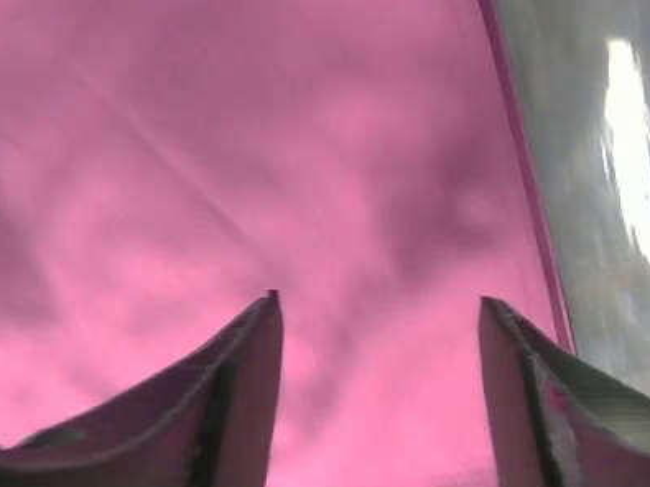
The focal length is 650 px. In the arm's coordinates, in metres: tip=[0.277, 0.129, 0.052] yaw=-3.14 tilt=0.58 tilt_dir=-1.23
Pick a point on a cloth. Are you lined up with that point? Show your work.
Cloth: at (181, 73)
Spot straight below the gripper: (412, 251)
Offset right in the picture ~ -0.067 m
Offset up in the picture ~ 0.050 m
Picture right, in the arm's axes = (cos(yaw), sin(yaw)) = (cos(-3.14), sin(-3.14)) = (-1.000, -0.002)
Picture up, in the arm's axes = (-sin(yaw), cos(yaw)) = (0.002, -1.000)
Move = offset right * picture right + offset up * picture up = -0.067 * (-1.000, -0.002) + 0.050 * (0.002, -1.000) = (0.067, -0.050) m
Target = tip + move = (0.277, 0.129) + (0.067, -0.050) = (0.344, 0.079) m
Length of the move = sqrt(0.067**2 + (-0.050)**2) = 0.084 m
Lined up (within 0.02 m)? 0.084 >= 0.02, so no
